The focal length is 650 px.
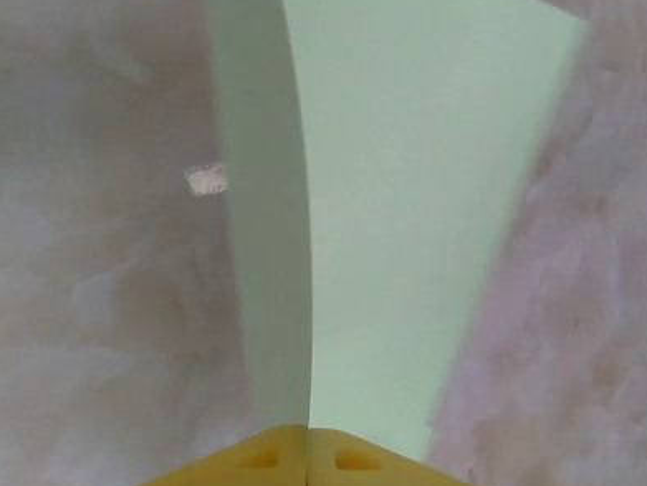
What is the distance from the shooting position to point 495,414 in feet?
0.908

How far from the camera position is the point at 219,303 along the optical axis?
0.197m

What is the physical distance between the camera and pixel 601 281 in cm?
32.4

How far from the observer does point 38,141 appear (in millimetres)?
164

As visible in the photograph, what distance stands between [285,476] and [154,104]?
0.133 m

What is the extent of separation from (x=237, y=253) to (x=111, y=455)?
6.8cm

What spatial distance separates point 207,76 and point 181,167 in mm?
29

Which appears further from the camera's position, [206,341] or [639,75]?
[639,75]

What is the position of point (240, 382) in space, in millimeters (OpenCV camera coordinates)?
(-26, 43, 203)

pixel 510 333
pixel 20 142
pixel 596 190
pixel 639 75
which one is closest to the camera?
pixel 20 142

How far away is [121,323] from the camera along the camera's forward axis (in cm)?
17.9

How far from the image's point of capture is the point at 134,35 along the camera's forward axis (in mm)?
179

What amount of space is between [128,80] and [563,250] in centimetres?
21.3

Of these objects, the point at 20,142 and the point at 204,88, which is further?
the point at 204,88

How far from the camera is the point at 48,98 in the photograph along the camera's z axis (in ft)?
0.542

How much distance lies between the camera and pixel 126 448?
0.181m

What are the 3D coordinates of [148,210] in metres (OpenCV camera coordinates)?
(-0.050, -0.009, 0.183)

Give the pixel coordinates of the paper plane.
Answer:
(397, 187)
